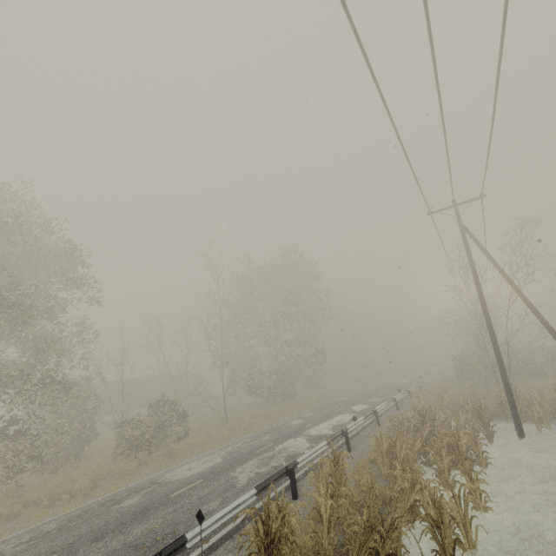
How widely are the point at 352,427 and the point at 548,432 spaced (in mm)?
9164

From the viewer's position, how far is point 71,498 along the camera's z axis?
12.5 metres

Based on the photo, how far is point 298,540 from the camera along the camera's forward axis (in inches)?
247

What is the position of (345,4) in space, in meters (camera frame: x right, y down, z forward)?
(1.27, -5.16, 5.25)

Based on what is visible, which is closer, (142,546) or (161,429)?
(142,546)

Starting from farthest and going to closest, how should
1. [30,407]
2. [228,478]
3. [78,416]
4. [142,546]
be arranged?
[30,407] > [78,416] > [228,478] > [142,546]

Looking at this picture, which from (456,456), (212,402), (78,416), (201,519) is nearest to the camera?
(201,519)

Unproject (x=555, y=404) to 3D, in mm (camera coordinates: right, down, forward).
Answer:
(15226, 6934, 15250)

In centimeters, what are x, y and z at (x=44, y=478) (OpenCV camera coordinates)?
(-1268, 1089, 1512)

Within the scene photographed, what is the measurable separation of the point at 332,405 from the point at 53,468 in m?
21.0

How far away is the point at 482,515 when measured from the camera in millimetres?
7773

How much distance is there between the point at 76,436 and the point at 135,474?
24.5ft

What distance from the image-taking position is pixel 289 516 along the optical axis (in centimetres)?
573

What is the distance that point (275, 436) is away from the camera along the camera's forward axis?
682 inches

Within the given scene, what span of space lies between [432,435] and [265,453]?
26.0ft

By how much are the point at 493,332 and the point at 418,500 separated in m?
10.1

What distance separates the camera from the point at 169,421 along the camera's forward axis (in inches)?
819

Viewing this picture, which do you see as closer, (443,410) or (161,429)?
(443,410)

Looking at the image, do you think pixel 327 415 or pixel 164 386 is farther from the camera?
pixel 164 386

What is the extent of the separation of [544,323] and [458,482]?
898cm

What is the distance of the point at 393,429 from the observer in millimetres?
13789
